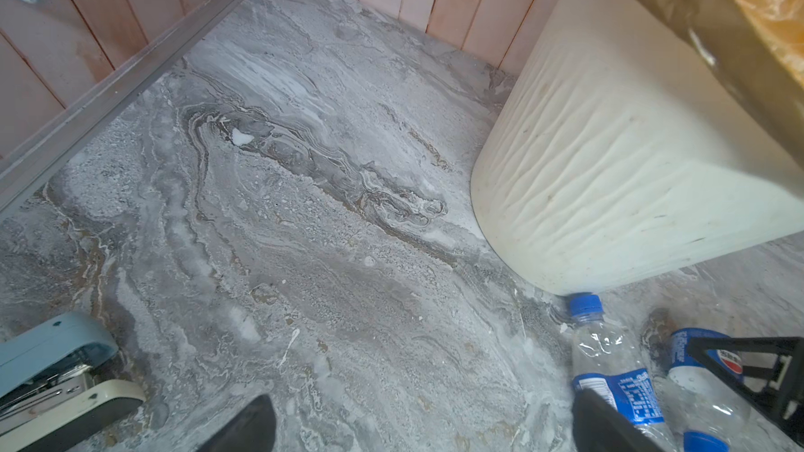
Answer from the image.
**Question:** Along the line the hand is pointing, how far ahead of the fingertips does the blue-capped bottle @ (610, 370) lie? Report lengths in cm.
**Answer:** 13.7 cm.

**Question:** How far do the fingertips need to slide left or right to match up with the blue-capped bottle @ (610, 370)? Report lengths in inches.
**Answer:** Right: 7.0 in.

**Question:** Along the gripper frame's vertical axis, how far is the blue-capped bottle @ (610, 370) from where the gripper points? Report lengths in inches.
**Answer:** Down: 5.7 in.

